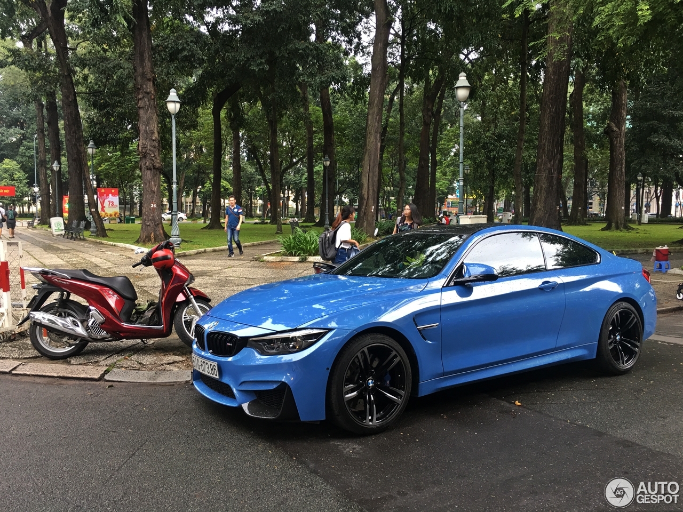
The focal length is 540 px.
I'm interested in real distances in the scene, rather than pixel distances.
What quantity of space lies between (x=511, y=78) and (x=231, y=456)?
2766cm

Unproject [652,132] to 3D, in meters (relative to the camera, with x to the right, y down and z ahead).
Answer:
(21.58, -8.60, 37.72)

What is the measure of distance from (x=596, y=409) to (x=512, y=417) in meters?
0.76

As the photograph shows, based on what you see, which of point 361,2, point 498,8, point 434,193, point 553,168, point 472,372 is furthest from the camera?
point 434,193

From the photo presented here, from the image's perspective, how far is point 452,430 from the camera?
397 cm

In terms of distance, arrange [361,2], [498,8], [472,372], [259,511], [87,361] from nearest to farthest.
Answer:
[259,511] → [472,372] → [87,361] → [498,8] → [361,2]

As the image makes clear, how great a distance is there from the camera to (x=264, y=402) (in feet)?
12.2

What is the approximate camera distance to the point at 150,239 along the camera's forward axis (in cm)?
1991

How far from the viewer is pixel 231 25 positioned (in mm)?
24938

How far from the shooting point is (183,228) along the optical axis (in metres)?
35.7

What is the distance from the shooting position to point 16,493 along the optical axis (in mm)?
3035

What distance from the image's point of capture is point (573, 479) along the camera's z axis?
126 inches

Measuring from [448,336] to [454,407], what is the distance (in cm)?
71

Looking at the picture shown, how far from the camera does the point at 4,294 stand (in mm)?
6387

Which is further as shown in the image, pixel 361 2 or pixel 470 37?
pixel 361 2

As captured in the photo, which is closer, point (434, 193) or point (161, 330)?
point (161, 330)

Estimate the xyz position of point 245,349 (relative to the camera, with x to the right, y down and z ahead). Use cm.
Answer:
(-66, 64, 374)

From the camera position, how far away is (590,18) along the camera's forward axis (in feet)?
43.4

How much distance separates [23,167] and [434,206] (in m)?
66.5

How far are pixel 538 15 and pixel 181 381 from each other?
22526 mm

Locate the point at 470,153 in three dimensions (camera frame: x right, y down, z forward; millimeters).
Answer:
(10122, -8068, 42750)

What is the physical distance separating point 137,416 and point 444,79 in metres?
26.6

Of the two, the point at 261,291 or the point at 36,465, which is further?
the point at 261,291
